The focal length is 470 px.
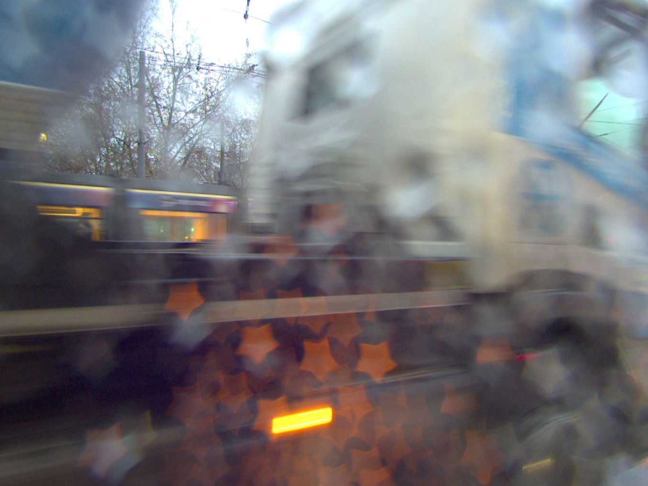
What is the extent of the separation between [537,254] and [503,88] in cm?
67

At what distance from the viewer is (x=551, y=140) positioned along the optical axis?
2089 millimetres

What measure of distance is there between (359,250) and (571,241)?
95 centimetres

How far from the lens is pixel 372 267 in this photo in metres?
2.13

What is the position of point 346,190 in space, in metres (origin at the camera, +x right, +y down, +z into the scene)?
(0.10, -0.23, 2.11)

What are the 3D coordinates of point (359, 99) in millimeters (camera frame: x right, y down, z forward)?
(153, -600, 2055)

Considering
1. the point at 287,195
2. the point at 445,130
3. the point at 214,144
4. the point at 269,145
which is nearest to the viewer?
the point at 445,130

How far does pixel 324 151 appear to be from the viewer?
2308 mm

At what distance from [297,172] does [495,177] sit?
1.02 m

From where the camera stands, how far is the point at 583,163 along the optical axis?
2.24 meters

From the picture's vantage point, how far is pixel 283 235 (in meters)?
2.33

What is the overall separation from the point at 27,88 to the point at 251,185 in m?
1.40

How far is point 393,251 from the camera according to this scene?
181cm

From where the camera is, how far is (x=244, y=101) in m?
3.03

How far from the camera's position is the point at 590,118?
6.88 feet

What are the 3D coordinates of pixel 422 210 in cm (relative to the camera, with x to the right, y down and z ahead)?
(34, -11, 165)

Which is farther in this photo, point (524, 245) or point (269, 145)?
point (269, 145)

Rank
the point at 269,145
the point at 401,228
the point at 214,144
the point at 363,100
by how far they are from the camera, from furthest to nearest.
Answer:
1. the point at 214,144
2. the point at 269,145
3. the point at 363,100
4. the point at 401,228

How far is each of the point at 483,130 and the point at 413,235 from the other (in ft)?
1.38

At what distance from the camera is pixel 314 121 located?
2.36 m

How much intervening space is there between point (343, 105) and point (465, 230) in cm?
85

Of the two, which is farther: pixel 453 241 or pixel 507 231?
pixel 507 231

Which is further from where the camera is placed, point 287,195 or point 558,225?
point 287,195
